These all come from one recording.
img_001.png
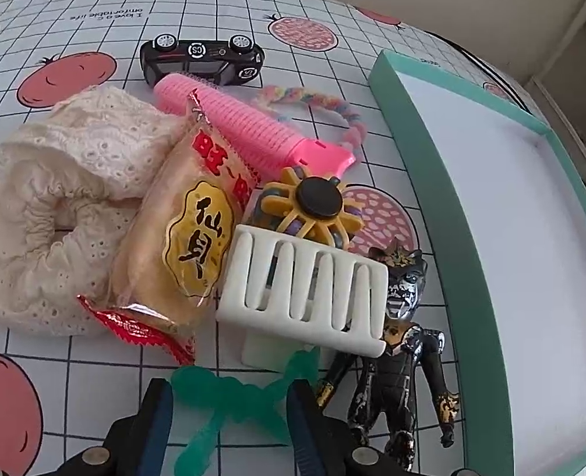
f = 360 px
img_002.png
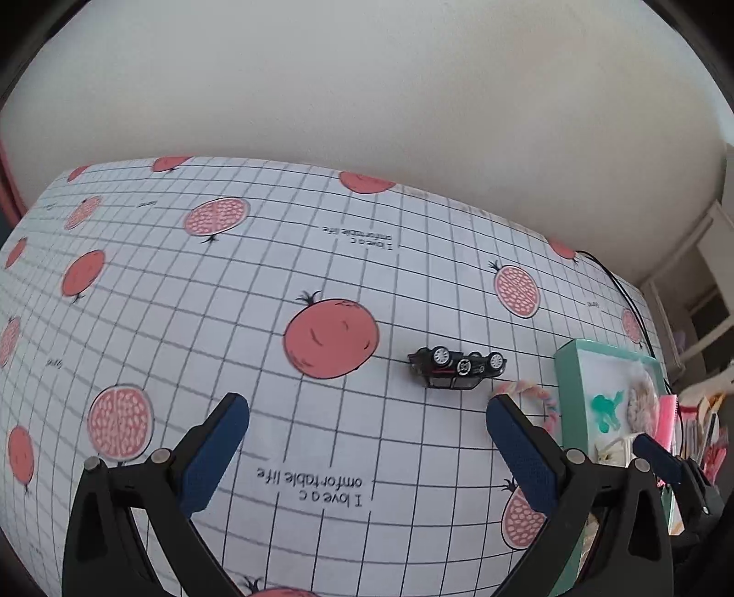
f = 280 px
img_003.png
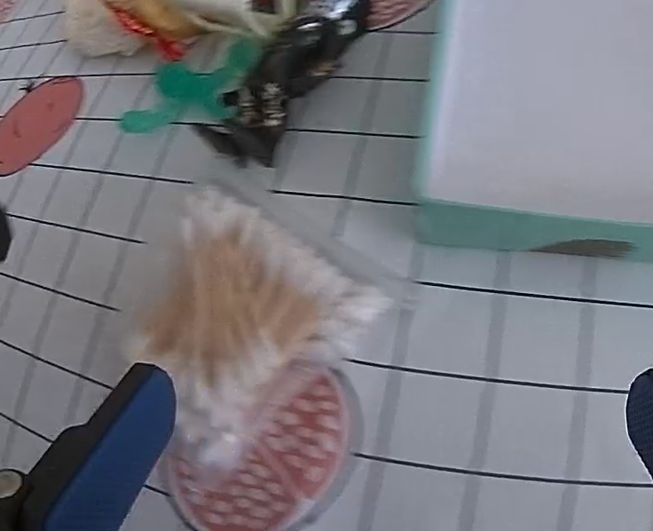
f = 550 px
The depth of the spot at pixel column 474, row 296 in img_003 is 17.9 cm.
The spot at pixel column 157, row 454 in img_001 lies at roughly 7.3 cm from the camera.
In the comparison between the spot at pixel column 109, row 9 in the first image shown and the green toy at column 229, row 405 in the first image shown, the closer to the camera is the green toy at column 229, row 405 in the first image shown.
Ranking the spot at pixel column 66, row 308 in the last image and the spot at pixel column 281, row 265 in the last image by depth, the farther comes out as the spot at pixel column 66, row 308 in the last image.
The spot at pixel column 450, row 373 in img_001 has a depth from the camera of 15.6 cm.
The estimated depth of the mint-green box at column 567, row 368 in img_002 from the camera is 21.0 cm.
